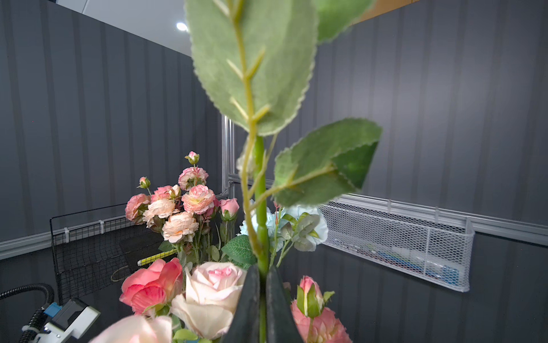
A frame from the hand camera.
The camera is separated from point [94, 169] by 56.5 centimeters.
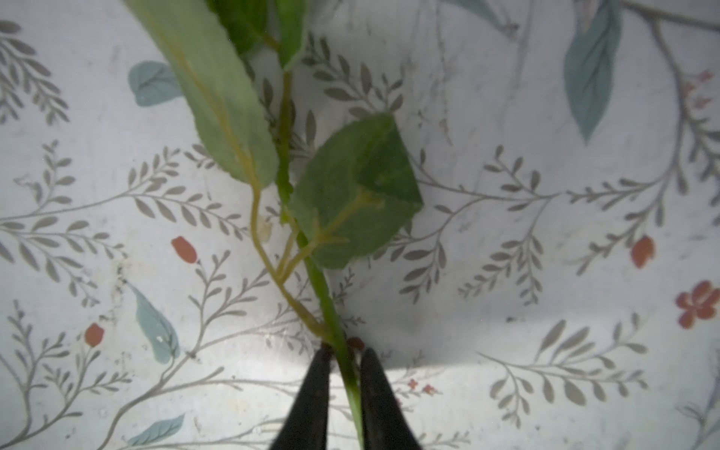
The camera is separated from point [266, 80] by 7.3 centimeters.
